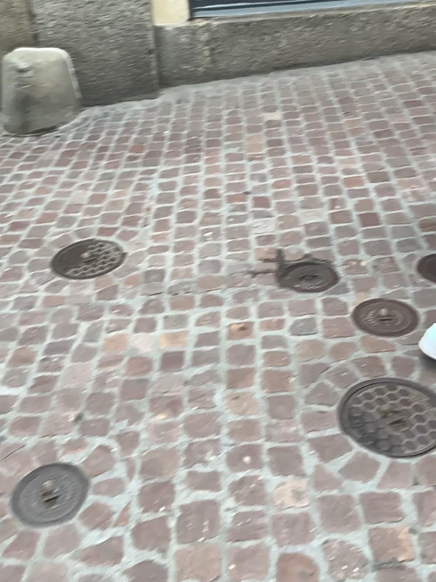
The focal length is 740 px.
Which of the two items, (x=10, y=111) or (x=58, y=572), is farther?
(x=10, y=111)

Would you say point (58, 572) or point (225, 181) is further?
point (225, 181)

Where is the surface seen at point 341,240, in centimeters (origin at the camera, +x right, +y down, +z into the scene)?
(47, -19, 285)

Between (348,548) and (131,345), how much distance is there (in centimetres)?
101

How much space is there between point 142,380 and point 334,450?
0.64m

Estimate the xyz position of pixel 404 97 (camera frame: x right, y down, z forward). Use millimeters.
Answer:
(993, -1029, 3911)

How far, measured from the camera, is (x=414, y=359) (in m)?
2.27

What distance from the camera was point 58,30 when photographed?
13.4 feet

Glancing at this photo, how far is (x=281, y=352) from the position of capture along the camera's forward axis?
2.36 meters

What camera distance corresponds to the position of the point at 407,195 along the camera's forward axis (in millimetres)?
3082

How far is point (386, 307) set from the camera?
98.5 inches

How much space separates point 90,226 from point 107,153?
729 mm

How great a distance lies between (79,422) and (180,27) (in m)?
2.79

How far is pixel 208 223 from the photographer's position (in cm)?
306

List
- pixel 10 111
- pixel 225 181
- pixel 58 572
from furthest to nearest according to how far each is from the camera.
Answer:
pixel 10 111
pixel 225 181
pixel 58 572

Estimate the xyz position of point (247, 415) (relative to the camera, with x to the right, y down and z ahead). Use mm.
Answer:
(82, 351, 2156)

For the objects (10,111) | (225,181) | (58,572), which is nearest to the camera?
(58,572)

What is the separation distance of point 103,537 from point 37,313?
104cm

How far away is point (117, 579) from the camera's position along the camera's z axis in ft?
5.77

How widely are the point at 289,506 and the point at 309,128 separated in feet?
7.54

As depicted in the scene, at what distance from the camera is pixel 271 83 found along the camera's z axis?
4276 mm

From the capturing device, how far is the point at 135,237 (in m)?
3.05

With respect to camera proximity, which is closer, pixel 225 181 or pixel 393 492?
pixel 393 492
